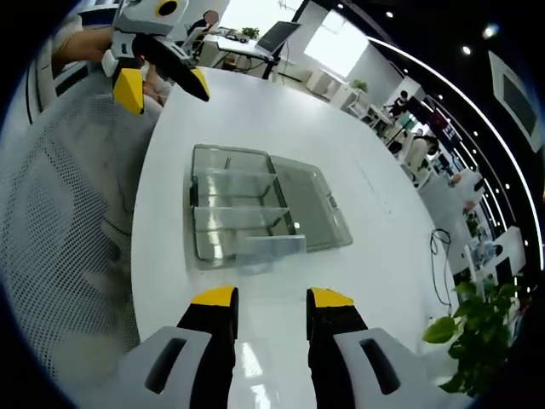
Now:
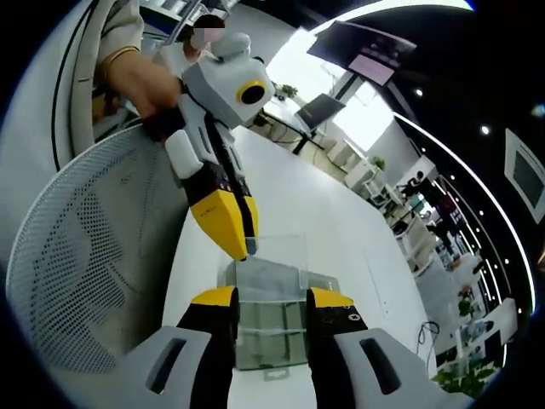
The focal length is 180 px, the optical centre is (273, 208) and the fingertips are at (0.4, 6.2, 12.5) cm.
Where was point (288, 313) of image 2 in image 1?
[265, 200]
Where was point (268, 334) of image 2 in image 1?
[242, 212]
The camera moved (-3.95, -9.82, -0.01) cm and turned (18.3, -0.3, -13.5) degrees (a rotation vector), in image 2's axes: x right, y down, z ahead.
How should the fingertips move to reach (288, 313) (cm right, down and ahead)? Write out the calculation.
Same point in image 1: (265, 200)
Lens distortion: too large to triangulate
Depth ≈ 26.6 cm
Right of the camera ≈ 2.6 cm
Down from the camera ≈ 17.8 cm
Offset = (right, down, depth) − fingertips = (2.6, 17.8, 26.6) − (0.4, 6.2, 12.5) = (2.2, 11.6, 14.1) cm
If I closed now, would that point be between the fingertips? no
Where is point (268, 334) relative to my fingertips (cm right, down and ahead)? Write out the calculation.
Same point in image 1: (242, 212)
Lens distortion: too large to triangulate
Depth ≈ 22.4 cm
Right of the camera ≈ -0.7 cm
Down from the camera ≈ 19.0 cm
Offset = (right, down, depth) − fingertips = (-0.7, 19.0, 22.4) − (0.4, 6.2, 12.5) = (-1.1, 12.8, 9.9) cm
If I closed now, would that point be between the fingertips? no
